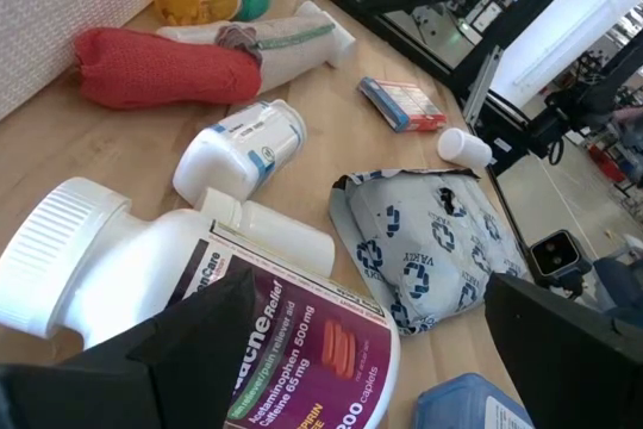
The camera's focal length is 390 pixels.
Is the red bandage roll seen at (145, 70)'s center x pixel coordinate less than the white plastic pill bottle seen at (243, 148)'s? Return JSON. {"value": "yes"}
If you had to point to where the red bandage roll seen at (145, 70) isn't, would you point left or right of centre? Return JSON. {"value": "right"}
